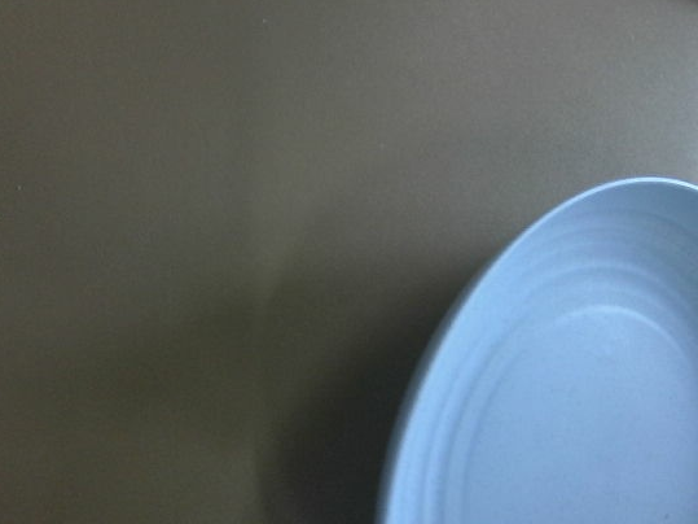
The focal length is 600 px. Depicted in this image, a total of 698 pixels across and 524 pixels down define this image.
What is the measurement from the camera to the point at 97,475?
19.2 centimetres

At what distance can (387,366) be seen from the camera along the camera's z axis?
0.218m

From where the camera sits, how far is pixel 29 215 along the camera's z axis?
190mm

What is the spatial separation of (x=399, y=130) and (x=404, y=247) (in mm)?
44

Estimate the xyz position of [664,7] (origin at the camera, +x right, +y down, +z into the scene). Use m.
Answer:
(0.140, -0.113, 0.261)

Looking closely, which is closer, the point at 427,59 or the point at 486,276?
the point at 486,276

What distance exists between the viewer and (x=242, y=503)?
0.203 metres

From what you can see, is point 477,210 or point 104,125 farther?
point 477,210

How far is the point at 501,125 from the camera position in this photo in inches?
9.28

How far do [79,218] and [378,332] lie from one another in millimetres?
107

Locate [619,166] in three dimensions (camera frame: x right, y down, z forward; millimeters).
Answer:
(114, -40, 250)

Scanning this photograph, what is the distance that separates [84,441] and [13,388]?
2.7 cm

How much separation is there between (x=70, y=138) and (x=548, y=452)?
199 mm

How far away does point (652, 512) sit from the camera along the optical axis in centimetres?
23.6

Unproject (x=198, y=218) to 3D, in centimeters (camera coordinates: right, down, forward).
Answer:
(-5.0, -1.5, 20.3)

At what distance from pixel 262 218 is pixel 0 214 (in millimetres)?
80

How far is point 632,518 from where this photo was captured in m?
0.233

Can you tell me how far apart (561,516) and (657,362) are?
0.072 metres

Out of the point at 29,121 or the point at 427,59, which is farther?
the point at 427,59

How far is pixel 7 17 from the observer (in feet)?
0.625

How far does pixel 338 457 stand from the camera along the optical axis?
0.696 feet
